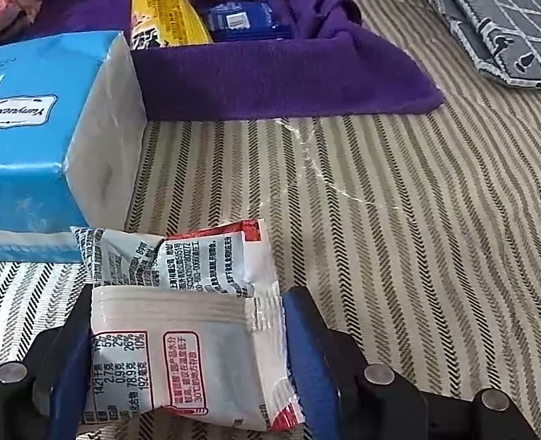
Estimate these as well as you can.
what is distance between the point at x=516, y=321 and the point at x=130, y=244
(in cm) 13.8
How long would a straight line from the point at x=64, y=297 to the point at x=401, y=130 be? (in cm) 16.8
In three-dimensional space, how far apart are the point at x=526, y=375 and the point at x=210, y=232? (in cm) 12.3
how much further back is the point at x=412, y=22 compared to the point at x=401, y=130
(in cm) 8.3
Estimate depth: the point at x=516, y=321. (in cm) 13.1
Checking: how far is the point at x=210, y=232 from my camera right now? (in cm) 12.0
The point at x=64, y=297 is less than 10 centimeters from camera, true? no
